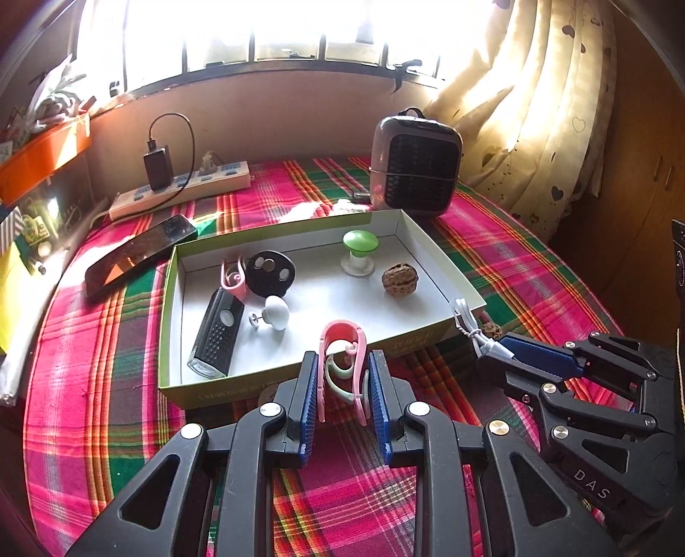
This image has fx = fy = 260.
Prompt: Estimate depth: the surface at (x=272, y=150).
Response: Approx. 47.6 centimetres

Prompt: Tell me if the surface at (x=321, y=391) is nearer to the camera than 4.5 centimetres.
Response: No

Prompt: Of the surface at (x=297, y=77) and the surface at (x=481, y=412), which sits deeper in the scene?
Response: The surface at (x=297, y=77)

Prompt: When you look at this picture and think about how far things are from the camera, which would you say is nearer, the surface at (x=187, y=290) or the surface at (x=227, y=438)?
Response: The surface at (x=227, y=438)

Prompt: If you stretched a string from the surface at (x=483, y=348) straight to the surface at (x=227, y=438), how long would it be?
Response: Approx. 13.7 centimetres

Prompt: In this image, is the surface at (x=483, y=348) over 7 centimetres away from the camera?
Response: Yes

